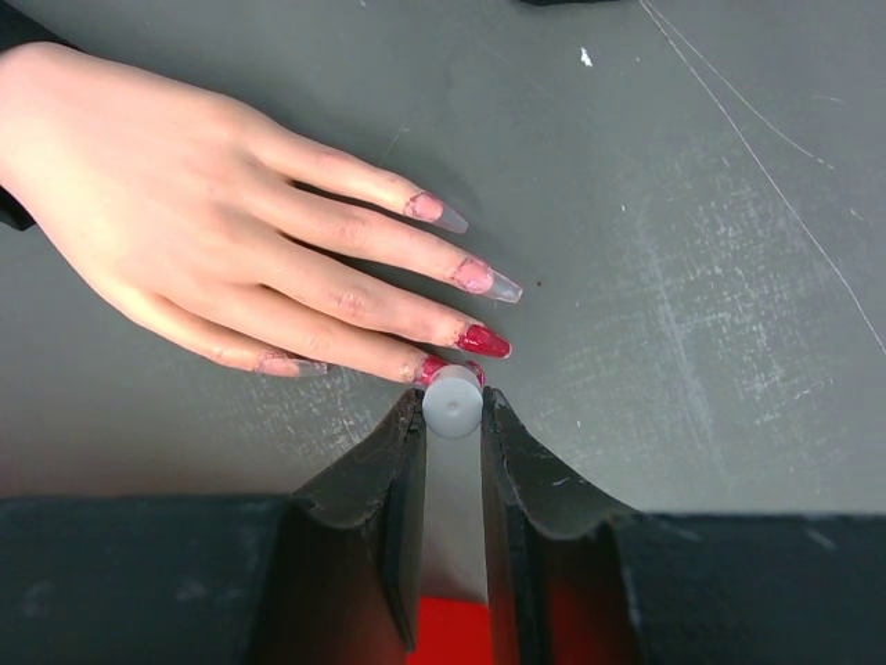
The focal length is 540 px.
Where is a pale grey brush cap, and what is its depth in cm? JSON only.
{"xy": [451, 399], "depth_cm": 12.3}
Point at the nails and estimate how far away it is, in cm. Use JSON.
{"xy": [482, 341], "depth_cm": 19.3}
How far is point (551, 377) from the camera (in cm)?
20.3
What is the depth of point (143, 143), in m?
0.16
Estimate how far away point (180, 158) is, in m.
0.16
